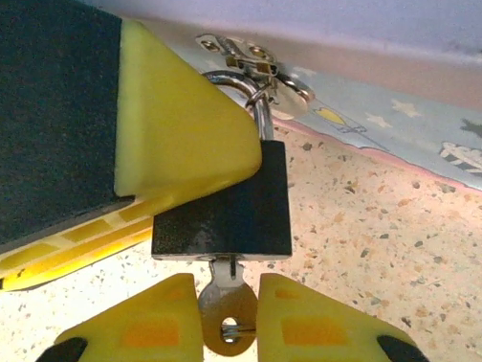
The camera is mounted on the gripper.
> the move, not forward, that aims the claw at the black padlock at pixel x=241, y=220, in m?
0.002 right, 0.023 up
